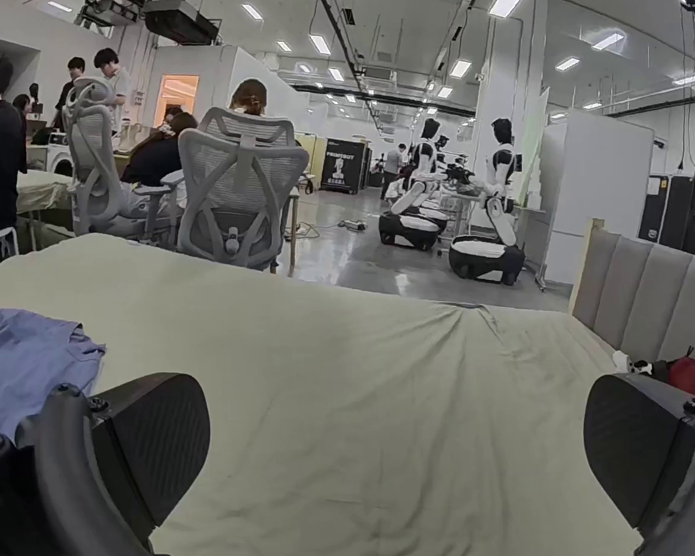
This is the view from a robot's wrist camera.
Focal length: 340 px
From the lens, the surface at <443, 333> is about 3.0 ft away.
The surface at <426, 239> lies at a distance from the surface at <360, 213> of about 6.4 ft.
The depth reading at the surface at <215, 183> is 3.9 ft.
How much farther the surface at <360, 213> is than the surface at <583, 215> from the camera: 9.4 ft.
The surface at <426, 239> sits 12.3 ft from the camera.
